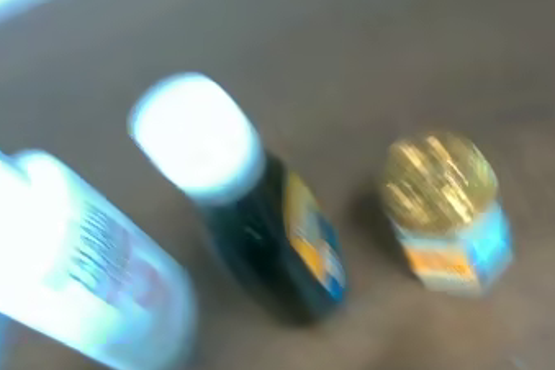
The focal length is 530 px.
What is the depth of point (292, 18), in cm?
37.3
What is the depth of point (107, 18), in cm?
46.9
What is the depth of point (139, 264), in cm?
21.4
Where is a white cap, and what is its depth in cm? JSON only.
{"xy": [197, 136], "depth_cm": 15.3}
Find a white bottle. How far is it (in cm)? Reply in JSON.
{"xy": [64, 259], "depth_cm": 18.0}
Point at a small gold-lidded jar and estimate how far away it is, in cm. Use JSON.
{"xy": [446, 212], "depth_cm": 18.4}
